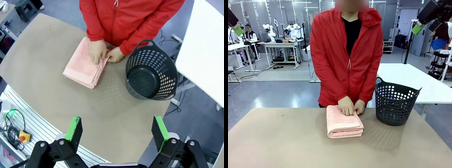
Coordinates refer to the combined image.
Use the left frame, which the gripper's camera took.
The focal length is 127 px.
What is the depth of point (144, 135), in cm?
65.6
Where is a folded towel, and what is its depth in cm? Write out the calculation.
Location: (84, 65)
Opposite edges: (72, 55), (102, 70)
Size in pixels = sqrt((102 - 72)^2 + (70 - 55)^2) = 34 px
True size ≈ 18.6 cm
Depth = focal length * true size / size in pixels = 127 * 18.6 / 34 = 69.5 cm
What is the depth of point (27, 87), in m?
0.69
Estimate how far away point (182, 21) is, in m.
1.97
